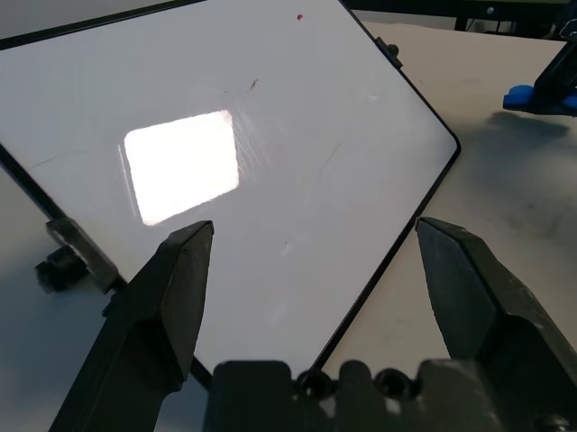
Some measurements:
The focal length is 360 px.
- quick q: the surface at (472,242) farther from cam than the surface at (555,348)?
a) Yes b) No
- a) Yes
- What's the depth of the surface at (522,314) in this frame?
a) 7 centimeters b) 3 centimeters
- a) 7 centimeters
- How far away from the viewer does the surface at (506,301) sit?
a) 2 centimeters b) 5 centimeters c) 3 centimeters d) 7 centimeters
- d) 7 centimeters
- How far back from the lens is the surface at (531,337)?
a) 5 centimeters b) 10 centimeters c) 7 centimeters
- c) 7 centimeters
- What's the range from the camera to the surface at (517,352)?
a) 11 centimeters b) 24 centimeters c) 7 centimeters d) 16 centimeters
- c) 7 centimeters
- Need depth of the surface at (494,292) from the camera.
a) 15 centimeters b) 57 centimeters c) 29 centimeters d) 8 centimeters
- d) 8 centimeters
